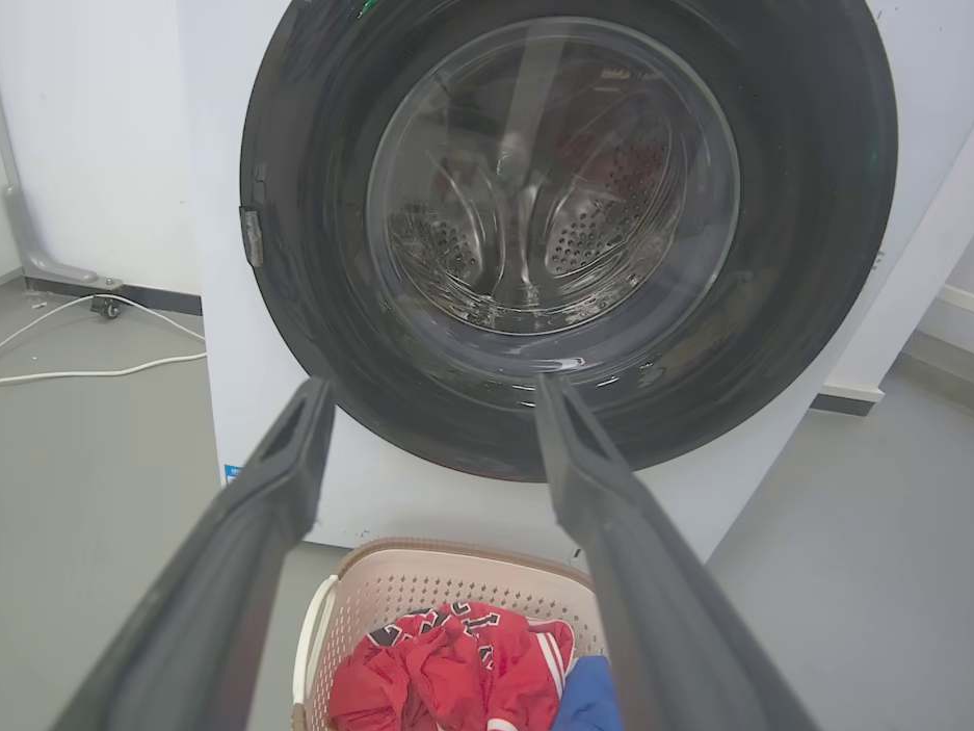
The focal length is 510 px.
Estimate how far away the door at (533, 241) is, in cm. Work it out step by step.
Actual size: about 49.3 cm
Edge pixels: (243, 241), (880, 241)
Apparent size = 880 - 243 = 637 px
Depth = focal length * actual size / apparent size = 510 * 49.3 / 637 = 39.5 cm
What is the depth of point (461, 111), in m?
0.413
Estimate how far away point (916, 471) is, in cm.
103.6
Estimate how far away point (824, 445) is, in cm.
107.4
